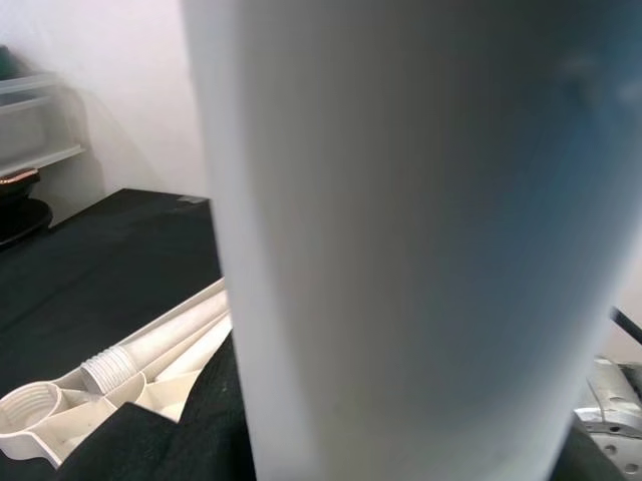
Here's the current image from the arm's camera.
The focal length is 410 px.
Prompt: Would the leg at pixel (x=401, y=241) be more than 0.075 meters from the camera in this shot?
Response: No

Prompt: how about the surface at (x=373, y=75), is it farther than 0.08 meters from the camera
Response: No

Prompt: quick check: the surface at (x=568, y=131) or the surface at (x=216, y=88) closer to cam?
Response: surface at (x=568, y=131)

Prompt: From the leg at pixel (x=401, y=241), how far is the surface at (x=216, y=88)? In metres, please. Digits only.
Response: 0.058

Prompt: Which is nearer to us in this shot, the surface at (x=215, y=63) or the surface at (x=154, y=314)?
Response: surface at (x=215, y=63)

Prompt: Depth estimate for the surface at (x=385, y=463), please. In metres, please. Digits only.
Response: 0.068

